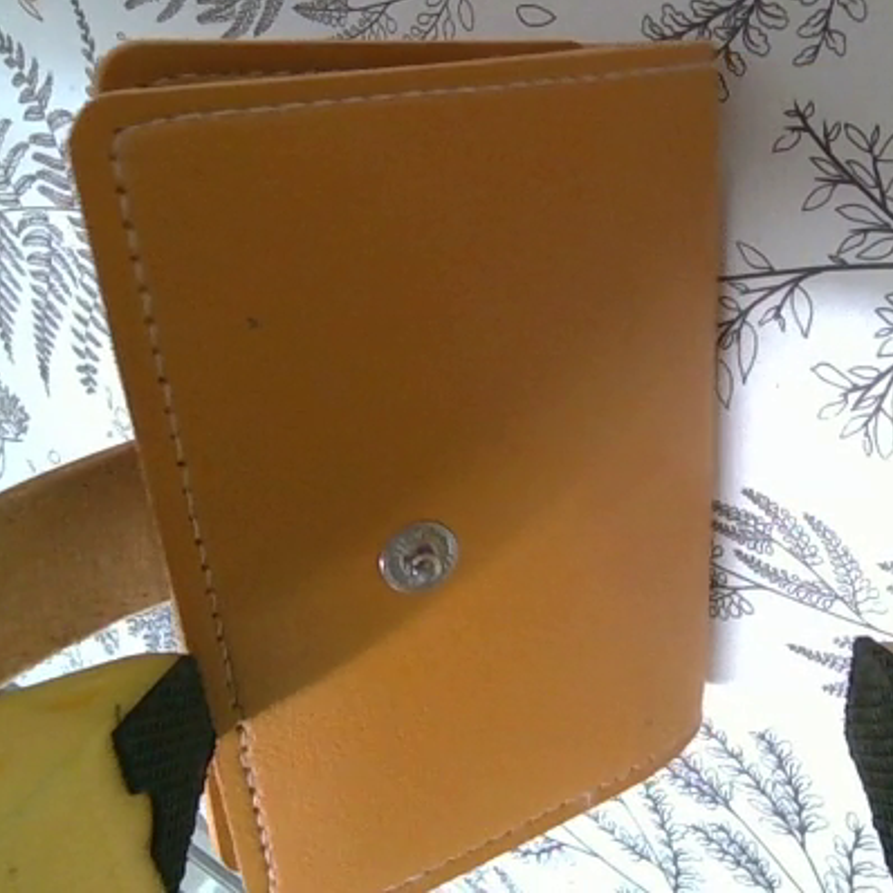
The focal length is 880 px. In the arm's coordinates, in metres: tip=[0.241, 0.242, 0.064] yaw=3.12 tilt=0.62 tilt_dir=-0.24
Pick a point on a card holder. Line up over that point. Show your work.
Card holder: pixel (409, 274)
Spot straight below the gripper: (682, 534)
Gap right in the image ≈ -0.017 m
Gap up in the image ≈ 0.043 m
Image right, in the arm's axes = (cos(yaw), sin(yaw)) = (cos(3.12), sin(3.12)) = (-1.000, 0.022)
Image up, in the arm's axes = (-sin(yaw), cos(yaw)) = (-0.022, -1.000)
Move = gap right * image right + gap up * image up = -0.017 * (-1.000, 0.022) + 0.043 * (-0.022, -1.000) = (0.016, -0.043) m
Goal = tip + move = (0.241, 0.242) + (0.016, -0.043) = (0.257, 0.199) m
Distance to move = sqrt(0.016^2 + (-0.043)^2) = 0.046 m
Lined up to begin with (within 0.02 m)? 0.046 >= 0.02, so no
